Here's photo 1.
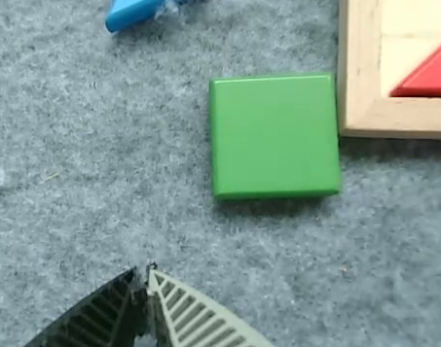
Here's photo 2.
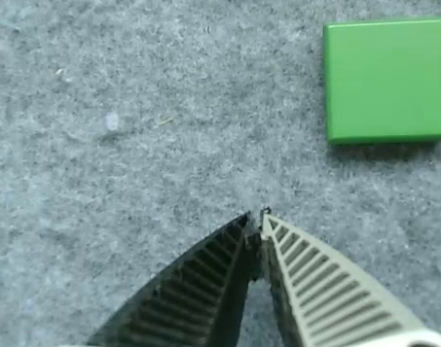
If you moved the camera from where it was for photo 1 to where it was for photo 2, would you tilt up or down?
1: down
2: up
1
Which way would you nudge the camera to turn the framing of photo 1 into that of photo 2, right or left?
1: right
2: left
2
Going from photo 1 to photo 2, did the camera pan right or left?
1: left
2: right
1
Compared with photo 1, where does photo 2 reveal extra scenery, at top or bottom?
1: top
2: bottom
2
